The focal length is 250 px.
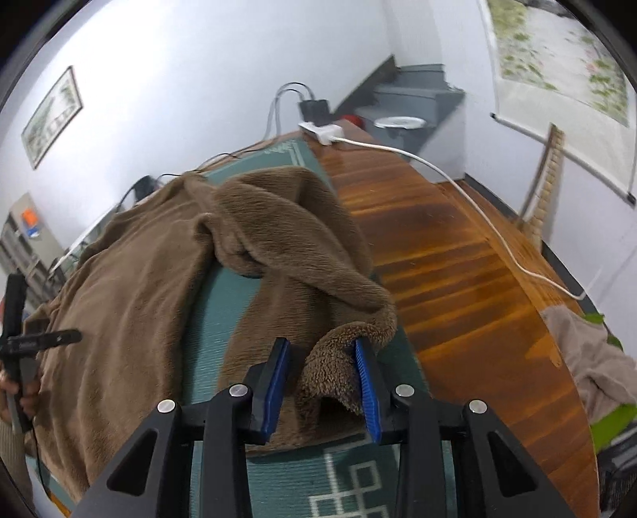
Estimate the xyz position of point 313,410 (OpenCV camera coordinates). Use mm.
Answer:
(-4, 62, 106)

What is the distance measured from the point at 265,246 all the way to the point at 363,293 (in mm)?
57

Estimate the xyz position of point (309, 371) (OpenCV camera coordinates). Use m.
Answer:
(-0.006, 0.041, 0.106)

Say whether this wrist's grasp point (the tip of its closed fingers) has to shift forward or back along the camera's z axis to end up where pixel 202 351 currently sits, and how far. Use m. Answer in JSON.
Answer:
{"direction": "forward", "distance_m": 0.044}

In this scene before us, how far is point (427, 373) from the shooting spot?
0.136 meters

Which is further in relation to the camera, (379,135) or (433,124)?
(379,135)

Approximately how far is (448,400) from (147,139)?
2510 millimetres

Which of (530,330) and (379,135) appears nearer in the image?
(530,330)

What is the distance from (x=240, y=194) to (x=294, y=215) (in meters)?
0.031

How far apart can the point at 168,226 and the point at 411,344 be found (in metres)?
0.384

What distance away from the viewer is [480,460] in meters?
0.042

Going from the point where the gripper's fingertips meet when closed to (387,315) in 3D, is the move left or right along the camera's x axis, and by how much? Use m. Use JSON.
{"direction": "right", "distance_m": 0.034}

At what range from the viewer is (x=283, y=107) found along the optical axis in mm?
1632

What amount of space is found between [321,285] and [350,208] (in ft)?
0.576

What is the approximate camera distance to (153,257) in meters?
0.278

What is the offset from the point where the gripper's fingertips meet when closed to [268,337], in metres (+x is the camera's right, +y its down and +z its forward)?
(-0.032, -0.004, 0.007)

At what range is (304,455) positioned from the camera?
115mm

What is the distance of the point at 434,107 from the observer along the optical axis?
102.0 cm

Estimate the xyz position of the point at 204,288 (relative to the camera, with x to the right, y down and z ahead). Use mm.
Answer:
(-117, 8, 224)

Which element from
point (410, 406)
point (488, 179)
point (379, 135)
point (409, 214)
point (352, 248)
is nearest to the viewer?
point (410, 406)

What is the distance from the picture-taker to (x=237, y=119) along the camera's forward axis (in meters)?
1.619

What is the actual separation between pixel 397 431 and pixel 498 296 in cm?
15.2

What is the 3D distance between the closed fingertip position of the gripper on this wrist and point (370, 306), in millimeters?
34

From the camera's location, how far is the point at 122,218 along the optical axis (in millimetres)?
427

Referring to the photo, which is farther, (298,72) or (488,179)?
(298,72)

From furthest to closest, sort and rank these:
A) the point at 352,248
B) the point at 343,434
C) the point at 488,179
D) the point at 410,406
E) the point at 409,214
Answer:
the point at 488,179
the point at 409,214
the point at 352,248
the point at 343,434
the point at 410,406

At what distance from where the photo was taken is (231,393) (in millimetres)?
73
